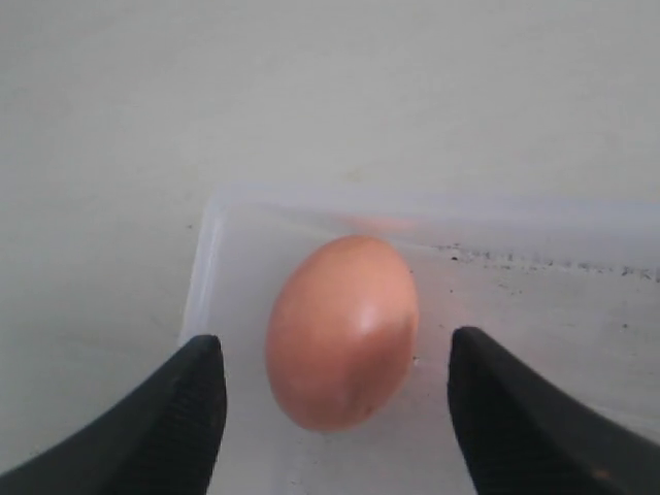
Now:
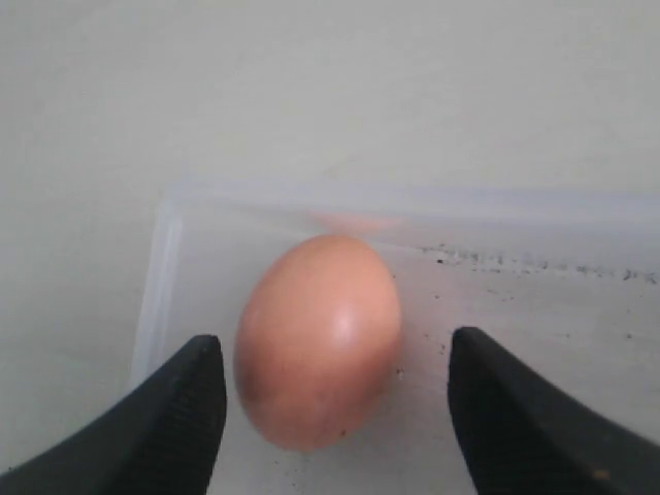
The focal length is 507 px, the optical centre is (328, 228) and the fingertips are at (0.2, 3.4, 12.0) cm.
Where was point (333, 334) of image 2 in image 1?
[355, 325]
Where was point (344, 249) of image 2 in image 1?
[367, 248]
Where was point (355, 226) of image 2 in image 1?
[374, 227]
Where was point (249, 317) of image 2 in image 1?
[279, 309]
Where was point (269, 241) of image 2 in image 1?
[301, 241]
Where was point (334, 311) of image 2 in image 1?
[356, 305]
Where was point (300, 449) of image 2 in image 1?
[323, 430]
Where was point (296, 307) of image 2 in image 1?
[322, 301]
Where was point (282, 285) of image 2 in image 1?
[310, 280]
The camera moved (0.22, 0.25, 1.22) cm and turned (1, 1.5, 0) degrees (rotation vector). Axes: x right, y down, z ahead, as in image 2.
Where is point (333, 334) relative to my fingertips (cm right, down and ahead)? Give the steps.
Same point in image 1: (355, 325)
Lens distortion: small
Corrected for the turn = (355, 325) rotated by (-1, -1.5, 0) degrees = (342, 334)
Shift in x = 342 - 333 = 9 px, too small to triangulate
Estimated depth: about 11.2 cm
Right of the camera = (x - centre x) * depth / focal length = (333 - 328) * 11.2 / 507 = 0.1 cm
Down from the camera = (y - centre y) * depth / focal length = (334 - 228) * 11.2 / 507 = 2.3 cm
From the fingertips = (right, down, depth) - fingertips = (0.1, 2.3, 11.2) - (0.2, 3.4, 12.0) = (-0.1, -1.1, -0.8) cm
Between the fingers? maybe
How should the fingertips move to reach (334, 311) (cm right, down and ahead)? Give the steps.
Same point in image 1: (356, 305)
Lens distortion: small
Corrected for the turn = (356, 305) rotated by (-1, -1.5, 0) degrees = (343, 314)
Shift in x = 343 - 334 = 9 px, too small to triangulate
Estimated depth: about 11.4 cm
Right of the camera = (x - centre x) * depth / focal length = (334 - 328) * 11.4 / 507 = 0.1 cm
Down from the camera = (y - centre y) * depth / focal length = (311 - 228) * 11.4 / 507 = 1.9 cm
From the fingertips = (right, down, depth) - fingertips = (0.1, 1.9, 11.4) - (0.2, 3.4, 12.0) = (-0.1, -1.5, -0.6) cm
Between the fingers? maybe
